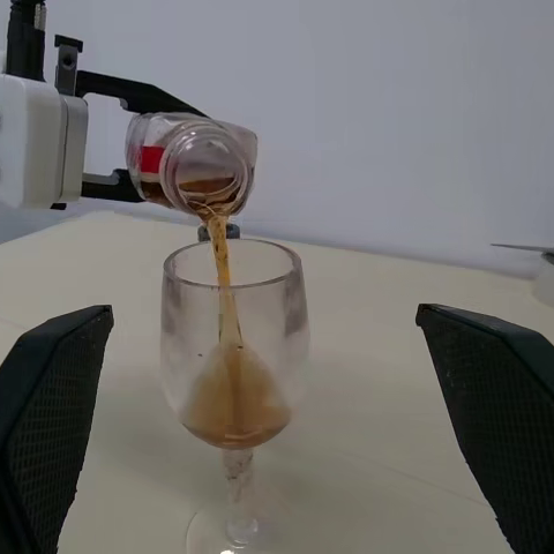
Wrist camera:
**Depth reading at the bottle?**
18.3 cm

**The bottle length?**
5.6 cm

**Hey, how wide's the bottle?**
3.9 cm

